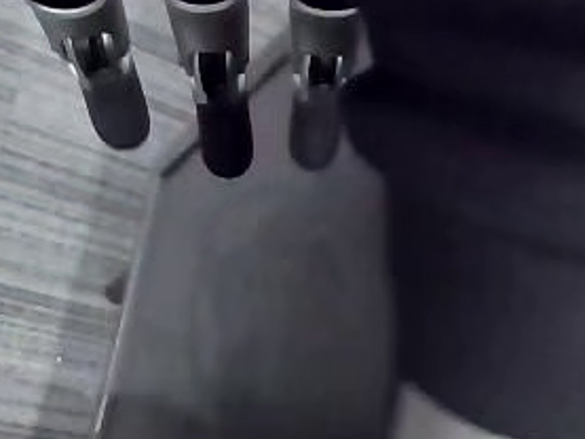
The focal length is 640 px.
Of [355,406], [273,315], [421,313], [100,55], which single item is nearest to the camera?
[421,313]

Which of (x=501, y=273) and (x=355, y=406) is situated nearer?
(x=501, y=273)

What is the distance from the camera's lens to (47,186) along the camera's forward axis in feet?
2.005

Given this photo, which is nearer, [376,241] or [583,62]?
[583,62]

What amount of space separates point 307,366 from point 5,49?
523 millimetres

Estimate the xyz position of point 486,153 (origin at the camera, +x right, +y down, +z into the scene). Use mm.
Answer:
(19, -7, 62)

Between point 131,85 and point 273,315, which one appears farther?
point 273,315

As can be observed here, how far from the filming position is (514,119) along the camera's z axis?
59mm

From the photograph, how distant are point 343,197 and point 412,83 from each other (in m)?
0.159

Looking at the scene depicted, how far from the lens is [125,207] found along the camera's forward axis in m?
0.637

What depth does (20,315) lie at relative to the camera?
23.28 inches

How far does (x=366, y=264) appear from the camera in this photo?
19.8 cm

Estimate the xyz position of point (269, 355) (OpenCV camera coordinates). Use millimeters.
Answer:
(-8, 50, 234)

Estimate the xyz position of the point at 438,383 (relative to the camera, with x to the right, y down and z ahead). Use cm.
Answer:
(1.8, 2.1, 7.8)

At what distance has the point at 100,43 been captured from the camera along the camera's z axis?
0.138m

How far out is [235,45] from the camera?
0.144m

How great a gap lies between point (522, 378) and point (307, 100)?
0.100m

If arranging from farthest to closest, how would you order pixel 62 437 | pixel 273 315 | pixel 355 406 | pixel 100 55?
pixel 62 437
pixel 273 315
pixel 355 406
pixel 100 55

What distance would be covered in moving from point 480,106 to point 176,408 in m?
0.272

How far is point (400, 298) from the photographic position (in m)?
0.080

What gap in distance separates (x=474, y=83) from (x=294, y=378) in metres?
0.167

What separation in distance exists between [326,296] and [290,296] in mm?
25

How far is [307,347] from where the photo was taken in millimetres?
211
